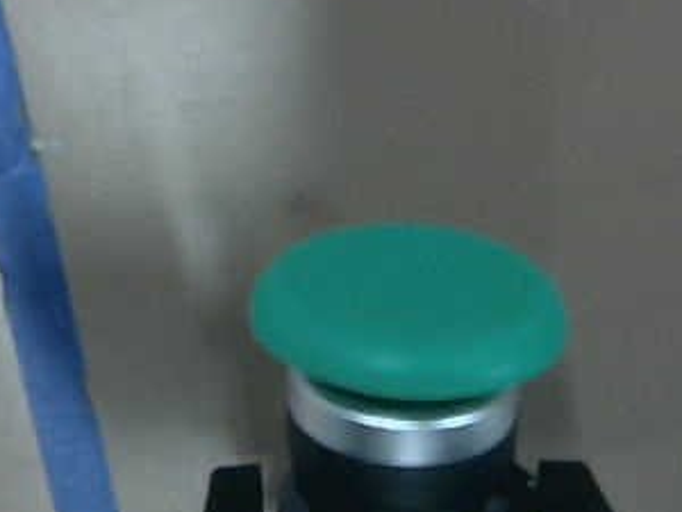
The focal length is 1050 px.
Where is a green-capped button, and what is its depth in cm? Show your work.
Location: (392, 310)
Opposite edges: (251, 311), (562, 311)
Apparent size = 562 - 251 = 311 px
True size ≈ 3.9 cm
Distance = focal length * true size / apparent size = 1050 * 3.9 / 311 = 13.2 cm
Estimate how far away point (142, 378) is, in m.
0.165
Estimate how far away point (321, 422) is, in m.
0.128
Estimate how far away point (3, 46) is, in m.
0.150
